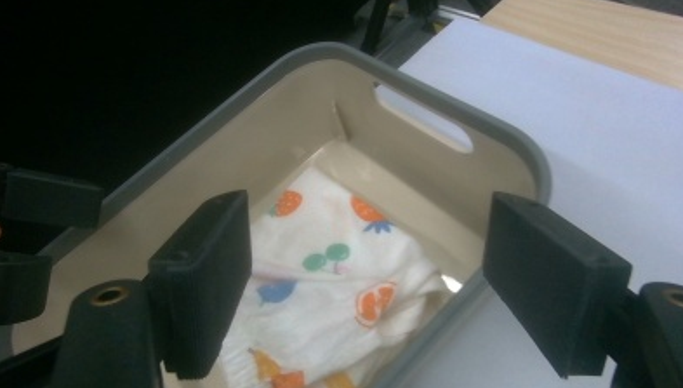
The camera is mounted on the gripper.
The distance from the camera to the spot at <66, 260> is 23 cm.
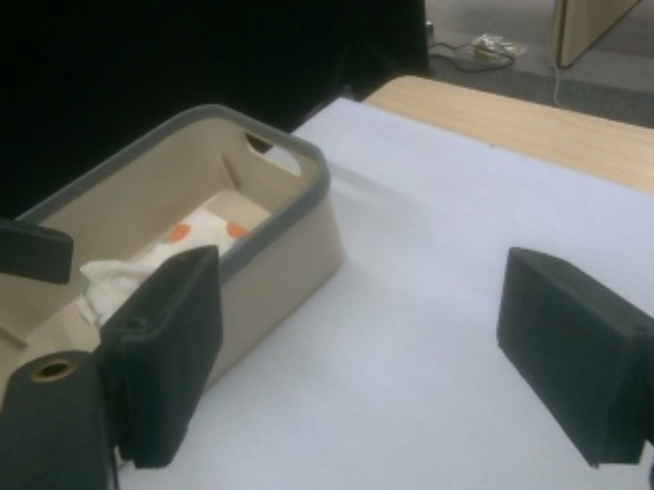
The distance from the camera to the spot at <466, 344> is 27 cm.
